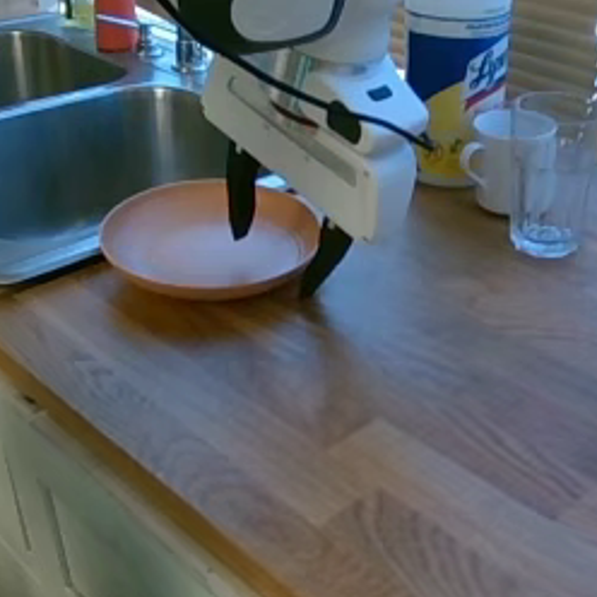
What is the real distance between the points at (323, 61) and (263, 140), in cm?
11.4
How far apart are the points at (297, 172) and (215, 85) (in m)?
0.10
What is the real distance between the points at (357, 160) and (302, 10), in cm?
12.0
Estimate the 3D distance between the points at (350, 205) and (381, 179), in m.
0.04
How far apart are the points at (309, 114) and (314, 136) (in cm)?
3.9
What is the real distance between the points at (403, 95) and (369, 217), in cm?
8.9
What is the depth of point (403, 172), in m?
0.67
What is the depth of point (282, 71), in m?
0.65
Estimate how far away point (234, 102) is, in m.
0.73
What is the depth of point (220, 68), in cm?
73.1
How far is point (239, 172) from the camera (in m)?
0.78
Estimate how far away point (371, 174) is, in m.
0.65
